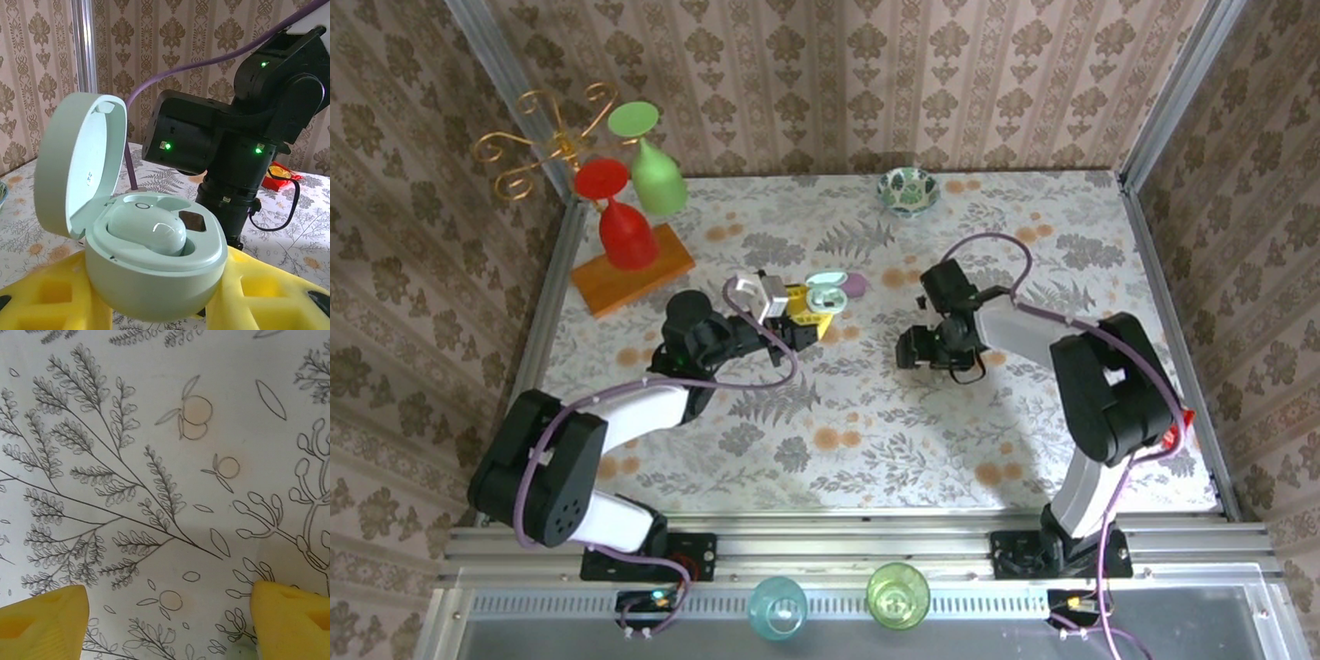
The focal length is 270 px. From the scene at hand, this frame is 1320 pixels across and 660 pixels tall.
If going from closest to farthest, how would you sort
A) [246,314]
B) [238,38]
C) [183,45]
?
[246,314] → [238,38] → [183,45]

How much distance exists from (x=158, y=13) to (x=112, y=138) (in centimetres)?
65.5

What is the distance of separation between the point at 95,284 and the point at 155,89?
72.2 cm

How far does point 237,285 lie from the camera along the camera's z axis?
0.236 ft

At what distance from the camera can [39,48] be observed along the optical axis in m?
0.628

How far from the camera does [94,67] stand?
782 millimetres

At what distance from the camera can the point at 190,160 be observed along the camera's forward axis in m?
0.243

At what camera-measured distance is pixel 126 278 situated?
0.067 meters

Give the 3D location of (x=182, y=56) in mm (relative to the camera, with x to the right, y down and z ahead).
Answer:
(43, -281, 693)

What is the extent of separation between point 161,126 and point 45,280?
17.5 centimetres

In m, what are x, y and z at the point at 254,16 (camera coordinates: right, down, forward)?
(0.201, -0.334, 0.605)

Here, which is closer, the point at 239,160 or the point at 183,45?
the point at 239,160

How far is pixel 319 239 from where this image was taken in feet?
1.434

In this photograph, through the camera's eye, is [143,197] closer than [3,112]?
Yes

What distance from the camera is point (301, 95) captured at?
21.1 centimetres

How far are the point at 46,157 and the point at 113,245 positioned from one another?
0.031 metres

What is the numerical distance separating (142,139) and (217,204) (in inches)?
23.38

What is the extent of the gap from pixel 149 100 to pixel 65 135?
720mm

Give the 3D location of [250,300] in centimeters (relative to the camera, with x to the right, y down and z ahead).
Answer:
(2.1, 3.3, 6.6)

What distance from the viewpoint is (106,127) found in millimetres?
122

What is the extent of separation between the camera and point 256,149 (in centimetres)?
24.8

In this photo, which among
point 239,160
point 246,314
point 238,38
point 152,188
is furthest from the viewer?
point 238,38

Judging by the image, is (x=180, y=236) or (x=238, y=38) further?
(x=238, y=38)
